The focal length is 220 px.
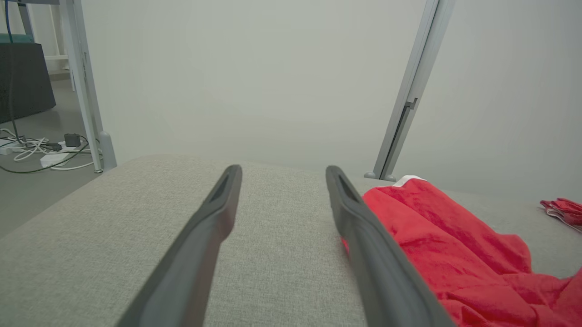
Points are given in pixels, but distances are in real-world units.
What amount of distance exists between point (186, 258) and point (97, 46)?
0.947 metres

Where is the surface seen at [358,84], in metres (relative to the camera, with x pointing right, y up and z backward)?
(0.205, 0.217, -0.658)

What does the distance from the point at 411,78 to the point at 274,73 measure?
40.3 centimetres

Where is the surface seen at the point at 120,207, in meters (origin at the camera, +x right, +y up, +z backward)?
(-0.231, -0.069, -0.299)

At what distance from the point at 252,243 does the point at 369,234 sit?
0.724 feet

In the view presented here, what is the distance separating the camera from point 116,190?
337 millimetres

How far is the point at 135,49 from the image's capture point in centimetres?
68.4

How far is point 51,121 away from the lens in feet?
4.855

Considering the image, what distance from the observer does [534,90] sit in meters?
0.608

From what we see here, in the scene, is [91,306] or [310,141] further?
[310,141]

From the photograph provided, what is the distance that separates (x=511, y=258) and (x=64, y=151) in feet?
5.557

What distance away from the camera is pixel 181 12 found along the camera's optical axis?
0.626 m

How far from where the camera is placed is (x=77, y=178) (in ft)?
3.330

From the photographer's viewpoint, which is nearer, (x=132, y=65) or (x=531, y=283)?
(x=531, y=283)

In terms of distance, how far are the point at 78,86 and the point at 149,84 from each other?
0.346 metres

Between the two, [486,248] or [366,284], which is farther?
[486,248]

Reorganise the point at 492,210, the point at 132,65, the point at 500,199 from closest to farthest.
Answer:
the point at 492,210, the point at 500,199, the point at 132,65

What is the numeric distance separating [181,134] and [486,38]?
97.0 centimetres

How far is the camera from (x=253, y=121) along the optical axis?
74.2 cm

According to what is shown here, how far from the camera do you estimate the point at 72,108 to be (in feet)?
5.693

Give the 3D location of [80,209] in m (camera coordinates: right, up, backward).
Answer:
(-0.286, -0.071, -0.294)

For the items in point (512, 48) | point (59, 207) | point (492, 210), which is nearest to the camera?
point (59, 207)

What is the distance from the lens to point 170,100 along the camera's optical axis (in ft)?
2.438
